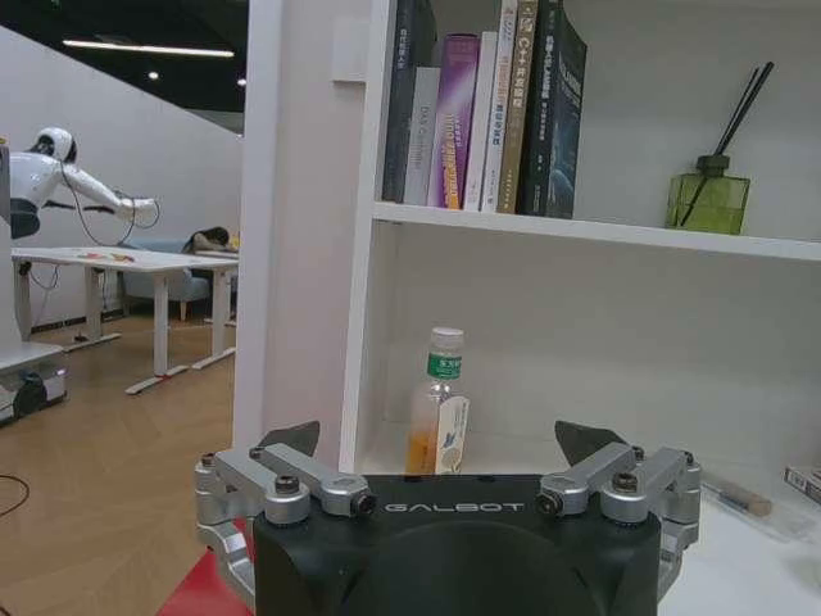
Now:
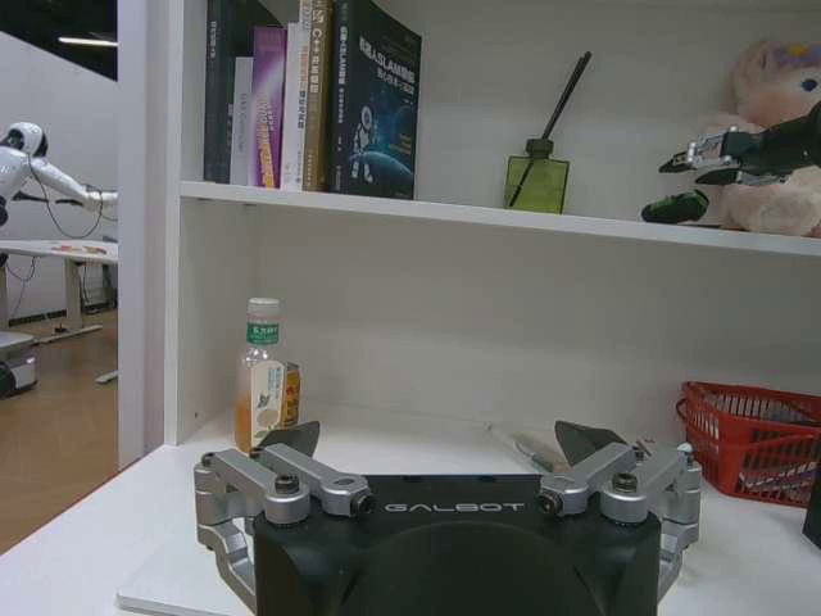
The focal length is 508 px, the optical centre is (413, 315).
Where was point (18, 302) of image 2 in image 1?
[41, 310]
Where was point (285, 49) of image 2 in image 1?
[477, 59]
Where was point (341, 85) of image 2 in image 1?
[545, 99]
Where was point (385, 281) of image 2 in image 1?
[533, 304]
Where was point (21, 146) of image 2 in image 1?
[51, 153]
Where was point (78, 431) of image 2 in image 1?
[117, 446]
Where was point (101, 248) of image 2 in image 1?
[129, 256]
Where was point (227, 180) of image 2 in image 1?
[402, 199]
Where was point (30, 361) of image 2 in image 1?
[60, 373]
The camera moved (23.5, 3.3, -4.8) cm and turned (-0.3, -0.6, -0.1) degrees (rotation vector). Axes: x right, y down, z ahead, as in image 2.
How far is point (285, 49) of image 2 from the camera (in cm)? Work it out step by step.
Same point in image 1: (477, 59)
Lens distortion: small
With the camera's turn undone = (477, 59) rotated by (0.3, 0.6, 0.1) degrees = (483, 55)
Shift in x = 483 - 285 = 198 px
Pixels from centre = 483 - 413 = 70 px
Depth = (focal length * move right - pixels from centre * move ahead) / shift = (508 * 23.5 - 70 * (-4.8)) / 198 = (11938 - (-336)) / 198 = 12274 / 198 = 62.0 cm
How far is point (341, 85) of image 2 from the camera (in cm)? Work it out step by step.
Same point in image 1: (545, 99)
Lens distortion: small
With the camera's turn undone = (545, 99) rotated by (0.3, 0.6, 0.1) degrees = (551, 95)
Shift in x = 551 - 341 = 210 px
Pixels from centre = 551 - 413 = 138 px
Depth = (focal length * move right - pixels from centre * move ahead) / shift = (508 * 23.5 - 138 * (-4.8)) / 210 = (11938 - (-662.4)) / 210 = 12600.4 / 210 = 60.0 cm
